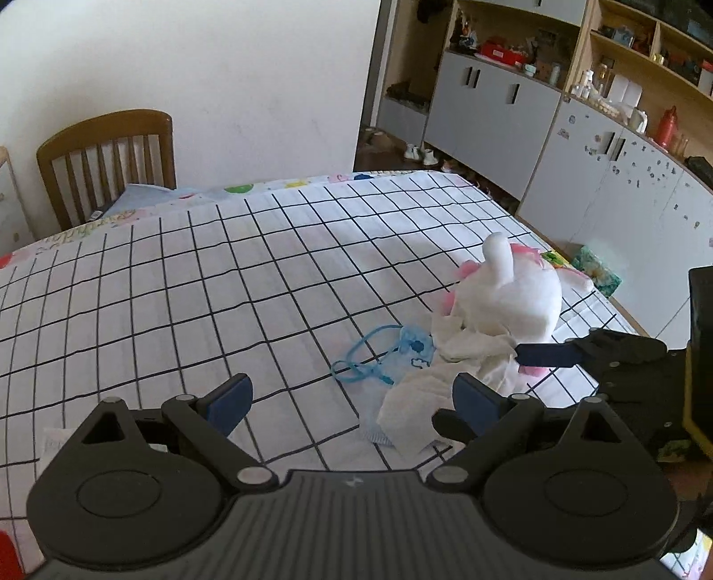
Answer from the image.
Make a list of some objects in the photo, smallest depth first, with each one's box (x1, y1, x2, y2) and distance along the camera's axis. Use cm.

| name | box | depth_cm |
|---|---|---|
| white plush toy | [377, 233, 593, 457] | 24.6 |
| blue drawstring pouch | [330, 325, 435, 446] | 24.8 |
| wooden chair | [37, 109, 176, 230] | 68.7 |
| white cabinet | [518, 99, 623, 254] | 140.1 |
| red box | [481, 42, 527, 66] | 162.5 |
| white cabinet | [454, 62, 561, 199] | 183.0 |
| white cabinet | [424, 52, 483, 157] | 195.8 |
| white shoe | [423, 149, 439, 167] | 239.9 |
| white shoe | [404, 144, 421, 162] | 242.2 |

